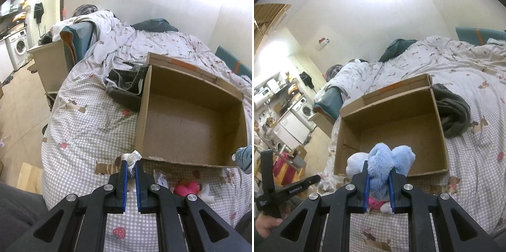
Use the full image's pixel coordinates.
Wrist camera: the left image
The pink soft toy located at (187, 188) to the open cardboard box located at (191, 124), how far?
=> The distance is about 179 mm.
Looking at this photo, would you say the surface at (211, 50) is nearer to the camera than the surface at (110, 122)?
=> No.
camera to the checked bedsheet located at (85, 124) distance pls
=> It's roughly 300 mm from the lens.
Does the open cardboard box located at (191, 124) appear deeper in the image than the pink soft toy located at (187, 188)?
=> Yes.
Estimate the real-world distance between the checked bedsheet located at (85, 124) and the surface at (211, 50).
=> I get 1861 mm.
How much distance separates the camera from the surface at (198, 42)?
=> Close to 988 mm.
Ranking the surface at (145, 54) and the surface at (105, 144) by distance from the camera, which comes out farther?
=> The more distant is the surface at (145, 54).
